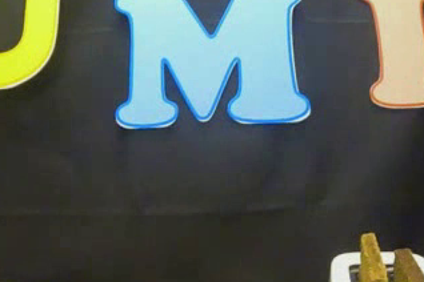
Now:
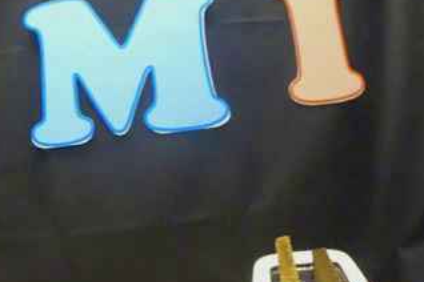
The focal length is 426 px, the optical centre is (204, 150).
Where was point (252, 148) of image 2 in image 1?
[329, 145]
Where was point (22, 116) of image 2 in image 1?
[106, 95]
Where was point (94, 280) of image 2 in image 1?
[162, 263]
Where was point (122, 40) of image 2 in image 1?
[211, 30]
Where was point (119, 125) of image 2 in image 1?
[202, 112]
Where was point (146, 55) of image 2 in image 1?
[233, 46]
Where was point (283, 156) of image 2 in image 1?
[359, 156]
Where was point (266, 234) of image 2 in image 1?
[339, 231]
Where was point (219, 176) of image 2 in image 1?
[299, 171]
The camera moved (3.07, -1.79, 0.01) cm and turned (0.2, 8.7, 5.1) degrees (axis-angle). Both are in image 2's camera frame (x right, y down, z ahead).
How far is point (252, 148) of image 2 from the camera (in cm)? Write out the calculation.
In image 1: (329, 145)
Lens distortion: too large to triangulate
Depth ≈ 76.2 cm
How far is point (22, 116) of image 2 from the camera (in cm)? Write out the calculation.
In image 1: (106, 95)
Lens distortion: too large to triangulate
Depth ≈ 70.5 cm
